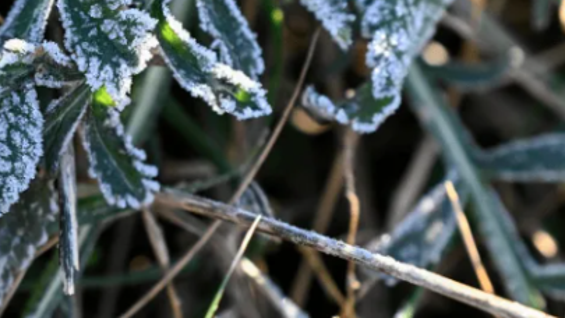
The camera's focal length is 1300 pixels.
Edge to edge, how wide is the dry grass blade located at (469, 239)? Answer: Around 0.2 cm
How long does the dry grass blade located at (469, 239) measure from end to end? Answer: Around 2.0 cm
